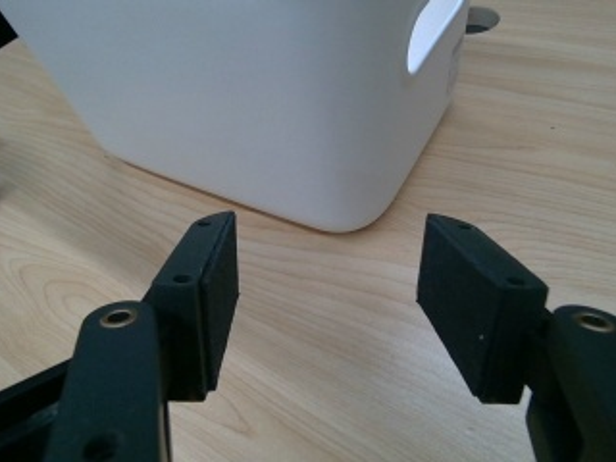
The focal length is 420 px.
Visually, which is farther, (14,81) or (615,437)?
(14,81)

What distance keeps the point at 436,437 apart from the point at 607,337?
0.134 m

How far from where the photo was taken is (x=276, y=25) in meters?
0.145

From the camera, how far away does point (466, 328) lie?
8.4 centimetres

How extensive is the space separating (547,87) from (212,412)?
307 mm

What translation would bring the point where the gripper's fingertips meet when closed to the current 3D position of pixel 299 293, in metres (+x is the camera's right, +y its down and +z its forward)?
(-0.010, 0.028, 0.121)

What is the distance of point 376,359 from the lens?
0.204m

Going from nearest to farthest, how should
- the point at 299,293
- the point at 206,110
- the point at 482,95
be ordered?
the point at 206,110 < the point at 299,293 < the point at 482,95

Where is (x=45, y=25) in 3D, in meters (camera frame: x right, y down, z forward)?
(-0.141, -0.110, 0.218)

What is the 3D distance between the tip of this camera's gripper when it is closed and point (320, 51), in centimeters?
8.0

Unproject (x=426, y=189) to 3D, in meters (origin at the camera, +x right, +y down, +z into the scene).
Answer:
(0.074, -0.026, 0.263)

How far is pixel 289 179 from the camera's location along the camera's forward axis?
219 millimetres

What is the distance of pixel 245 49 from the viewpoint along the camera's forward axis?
0.161m

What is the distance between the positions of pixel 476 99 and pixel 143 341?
1.010ft

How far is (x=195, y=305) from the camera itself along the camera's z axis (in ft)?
0.235

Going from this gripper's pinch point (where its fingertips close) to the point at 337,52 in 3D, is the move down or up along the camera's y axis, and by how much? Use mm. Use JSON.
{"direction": "up", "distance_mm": 71}

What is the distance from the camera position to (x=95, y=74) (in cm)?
23.1

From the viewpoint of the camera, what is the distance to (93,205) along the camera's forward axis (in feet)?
1.014

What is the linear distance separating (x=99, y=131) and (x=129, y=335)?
272 millimetres

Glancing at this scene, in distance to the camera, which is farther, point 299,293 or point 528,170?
point 528,170

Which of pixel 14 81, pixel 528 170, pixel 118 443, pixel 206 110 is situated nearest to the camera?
pixel 118 443

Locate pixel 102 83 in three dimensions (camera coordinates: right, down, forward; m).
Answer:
(-0.118, -0.085, 0.236)

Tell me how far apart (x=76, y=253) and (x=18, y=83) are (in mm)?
303

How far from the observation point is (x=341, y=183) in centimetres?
20.7

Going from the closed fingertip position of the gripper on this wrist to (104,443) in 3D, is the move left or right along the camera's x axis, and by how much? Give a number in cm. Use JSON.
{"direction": "left", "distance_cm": 2.9}

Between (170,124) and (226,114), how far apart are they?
0.050m

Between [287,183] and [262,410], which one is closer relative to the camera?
[262,410]
